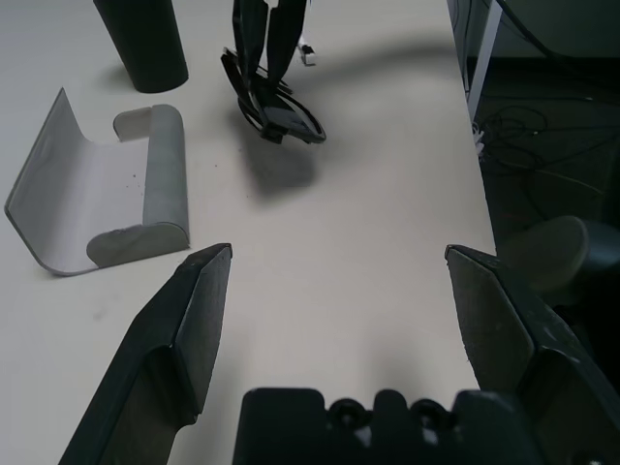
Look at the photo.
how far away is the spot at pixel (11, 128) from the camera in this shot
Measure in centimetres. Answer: 36
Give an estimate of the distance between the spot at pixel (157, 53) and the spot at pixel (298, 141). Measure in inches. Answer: 7
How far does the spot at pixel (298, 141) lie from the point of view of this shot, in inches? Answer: 12
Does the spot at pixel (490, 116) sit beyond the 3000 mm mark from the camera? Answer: no
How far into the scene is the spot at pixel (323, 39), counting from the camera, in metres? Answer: 0.47
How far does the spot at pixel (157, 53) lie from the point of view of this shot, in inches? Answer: 14
